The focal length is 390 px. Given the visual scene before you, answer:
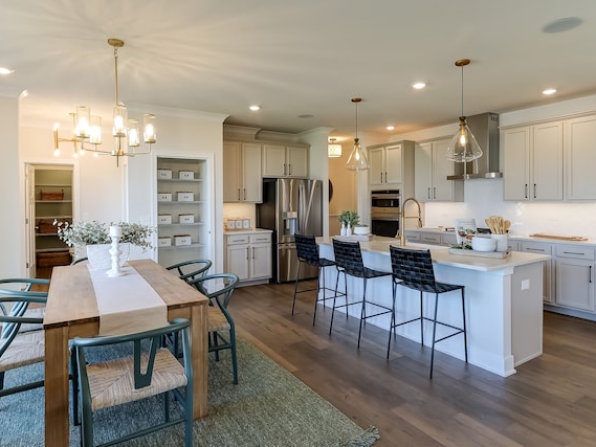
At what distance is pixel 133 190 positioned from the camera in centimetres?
506

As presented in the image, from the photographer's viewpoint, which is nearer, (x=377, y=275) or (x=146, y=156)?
(x=377, y=275)

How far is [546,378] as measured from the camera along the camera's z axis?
2948mm

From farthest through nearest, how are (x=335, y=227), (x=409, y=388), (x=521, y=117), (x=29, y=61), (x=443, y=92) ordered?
(x=335, y=227) > (x=521, y=117) > (x=443, y=92) > (x=29, y=61) > (x=409, y=388)

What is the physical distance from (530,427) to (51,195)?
8.99m

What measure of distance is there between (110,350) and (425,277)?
114 inches

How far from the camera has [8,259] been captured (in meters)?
4.31

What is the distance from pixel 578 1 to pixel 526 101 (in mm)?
2698

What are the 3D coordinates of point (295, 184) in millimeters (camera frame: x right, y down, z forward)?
(-36, -644, 6406)

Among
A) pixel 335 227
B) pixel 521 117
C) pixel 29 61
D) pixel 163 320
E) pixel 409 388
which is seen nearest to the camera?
pixel 163 320

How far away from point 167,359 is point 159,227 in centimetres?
357

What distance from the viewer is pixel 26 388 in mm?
2224

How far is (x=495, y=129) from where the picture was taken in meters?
5.56

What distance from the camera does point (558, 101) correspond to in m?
4.94

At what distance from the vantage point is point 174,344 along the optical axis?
2.86 metres

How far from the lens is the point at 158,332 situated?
182cm

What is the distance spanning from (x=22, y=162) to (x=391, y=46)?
5770 mm

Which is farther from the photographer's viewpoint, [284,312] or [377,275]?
[284,312]

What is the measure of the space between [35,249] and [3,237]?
11.8 feet

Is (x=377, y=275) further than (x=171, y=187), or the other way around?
(x=171, y=187)

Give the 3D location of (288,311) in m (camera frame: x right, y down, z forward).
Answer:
(-0.12, 1.08, 4.76)

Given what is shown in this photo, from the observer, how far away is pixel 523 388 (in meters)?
2.78

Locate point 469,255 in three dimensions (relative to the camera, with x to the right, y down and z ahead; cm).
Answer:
(151, 28, 339)
